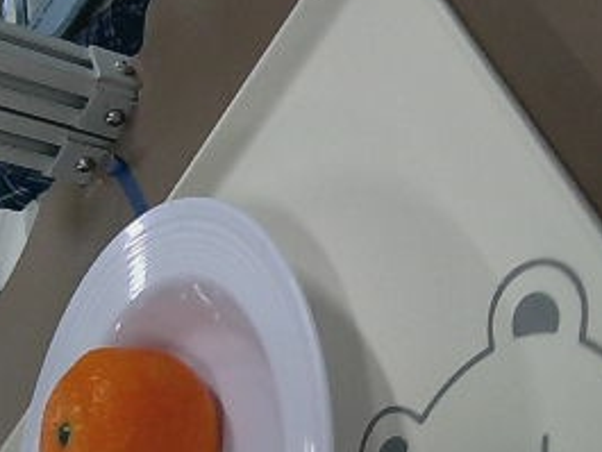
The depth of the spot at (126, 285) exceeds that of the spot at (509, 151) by 0.111 m.
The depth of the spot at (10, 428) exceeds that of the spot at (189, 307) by 0.146 m.
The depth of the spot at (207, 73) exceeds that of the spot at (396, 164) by 0.118 m.
